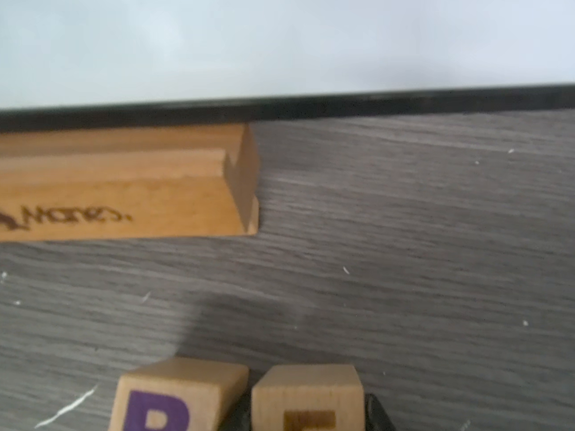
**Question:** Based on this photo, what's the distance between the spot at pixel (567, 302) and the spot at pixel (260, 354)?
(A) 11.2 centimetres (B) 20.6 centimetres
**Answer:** (A) 11.2 centimetres

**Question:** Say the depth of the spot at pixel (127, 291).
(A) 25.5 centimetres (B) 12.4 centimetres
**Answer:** (B) 12.4 centimetres

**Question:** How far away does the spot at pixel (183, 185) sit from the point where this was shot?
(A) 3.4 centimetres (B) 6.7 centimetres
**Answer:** (B) 6.7 centimetres

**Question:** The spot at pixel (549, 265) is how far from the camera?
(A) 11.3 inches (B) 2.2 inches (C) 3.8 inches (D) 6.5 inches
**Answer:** (C) 3.8 inches

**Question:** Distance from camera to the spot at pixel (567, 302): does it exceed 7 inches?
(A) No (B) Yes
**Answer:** (A) No

